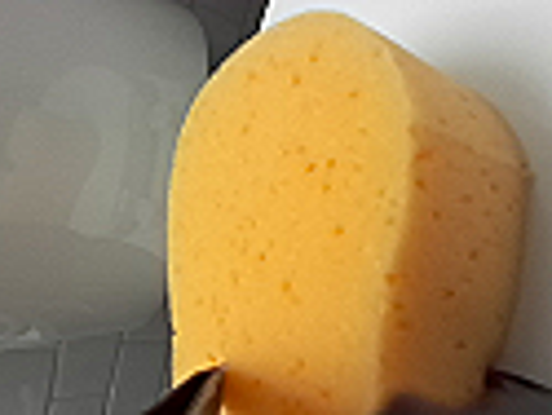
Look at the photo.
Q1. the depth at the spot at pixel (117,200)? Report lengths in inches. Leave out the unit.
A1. 10

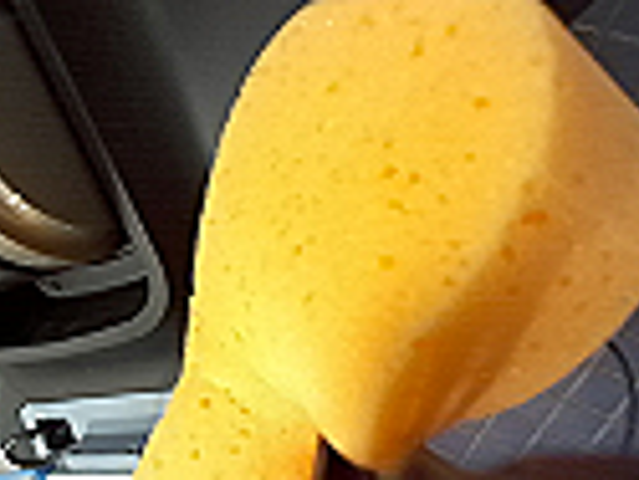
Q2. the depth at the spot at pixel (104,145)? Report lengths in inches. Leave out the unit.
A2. 8

